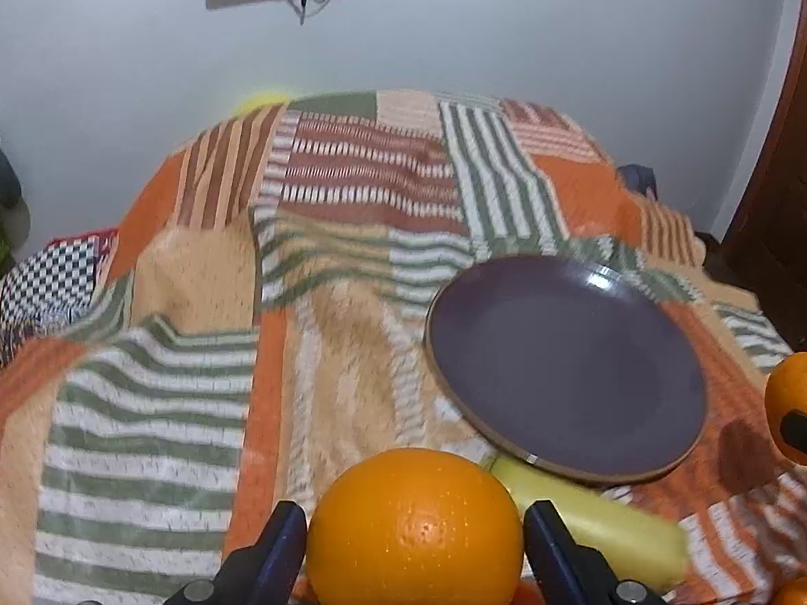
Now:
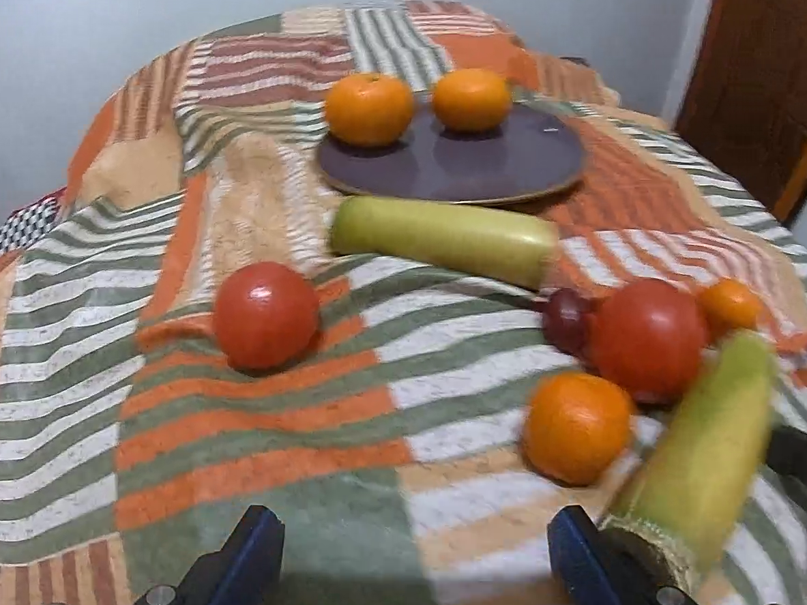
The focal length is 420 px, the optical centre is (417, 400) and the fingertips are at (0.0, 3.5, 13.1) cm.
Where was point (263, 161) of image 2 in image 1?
[365, 334]
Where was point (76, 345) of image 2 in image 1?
[139, 552]
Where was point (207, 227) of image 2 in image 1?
[294, 416]
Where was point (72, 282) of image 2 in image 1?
[126, 458]
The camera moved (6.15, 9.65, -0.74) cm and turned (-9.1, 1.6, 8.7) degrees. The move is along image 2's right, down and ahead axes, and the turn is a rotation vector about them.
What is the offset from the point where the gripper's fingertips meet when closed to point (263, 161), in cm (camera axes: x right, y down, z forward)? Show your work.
Same point in image 1: (365, 334)
Lens distortion: too large to triangulate
Depth by eye ≈ 24.9 cm
Right of the camera ≈ -10.9 cm
Down from the camera ≈ -17.0 cm
Offset = (right, down, depth) − fingertips = (-10.9, -17.0, 24.9) − (0.0, 3.5, 13.1) = (-10.9, -20.5, 11.8) cm
If I closed now, would that point be between the fingertips? no
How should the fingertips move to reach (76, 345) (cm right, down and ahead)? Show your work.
Same point in image 1: (139, 552)
Lens distortion: too large to triangulate
Depth by eye ≈ 17.4 cm
Right of the camera ≈ -18.9 cm
Down from the camera ≈ -3.1 cm
Offset = (right, down, depth) − fingertips = (-18.9, -3.1, 17.4) − (0.0, 3.5, 13.1) = (-18.9, -6.6, 4.3) cm
If I closed now, would that point be between the fingertips? no
